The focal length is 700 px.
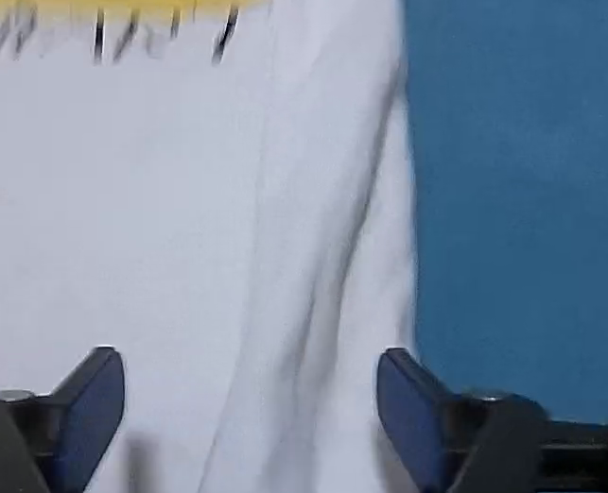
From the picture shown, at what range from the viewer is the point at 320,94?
273 mm

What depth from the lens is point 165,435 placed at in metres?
0.17

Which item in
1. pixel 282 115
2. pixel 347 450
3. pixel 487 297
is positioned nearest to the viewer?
pixel 347 450

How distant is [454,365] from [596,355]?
48 millimetres

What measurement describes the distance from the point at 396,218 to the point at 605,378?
86mm

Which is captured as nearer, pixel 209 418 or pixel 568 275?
pixel 209 418

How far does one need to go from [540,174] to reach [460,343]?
93mm

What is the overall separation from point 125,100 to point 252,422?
149mm

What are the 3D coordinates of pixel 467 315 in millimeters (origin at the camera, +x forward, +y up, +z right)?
(209, -21, 50)

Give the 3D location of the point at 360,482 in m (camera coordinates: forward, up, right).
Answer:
(0.166, -0.058, 0.015)

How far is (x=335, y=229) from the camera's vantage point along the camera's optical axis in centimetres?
22.1

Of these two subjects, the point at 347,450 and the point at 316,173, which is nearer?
the point at 347,450

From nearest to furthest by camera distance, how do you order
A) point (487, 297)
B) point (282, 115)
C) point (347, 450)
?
point (347, 450), point (487, 297), point (282, 115)

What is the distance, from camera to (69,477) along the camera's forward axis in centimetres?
9.2

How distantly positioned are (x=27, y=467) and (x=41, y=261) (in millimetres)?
137

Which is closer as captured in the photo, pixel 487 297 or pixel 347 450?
pixel 347 450

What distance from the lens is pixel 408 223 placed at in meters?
0.23

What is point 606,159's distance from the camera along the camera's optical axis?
271 millimetres

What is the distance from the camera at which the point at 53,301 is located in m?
0.19

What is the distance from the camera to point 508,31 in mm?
340

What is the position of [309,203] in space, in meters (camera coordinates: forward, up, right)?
(0.229, 0.014, 0.002)

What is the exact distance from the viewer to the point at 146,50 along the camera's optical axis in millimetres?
289

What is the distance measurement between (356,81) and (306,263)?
0.339 feet
